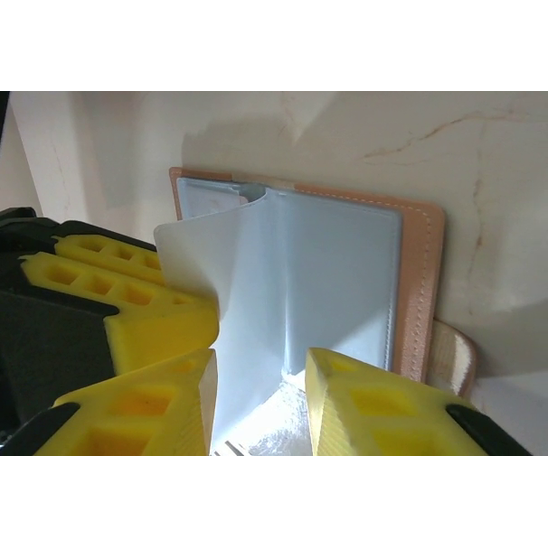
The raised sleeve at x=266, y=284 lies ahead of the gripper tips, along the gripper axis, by 5.6 cm.
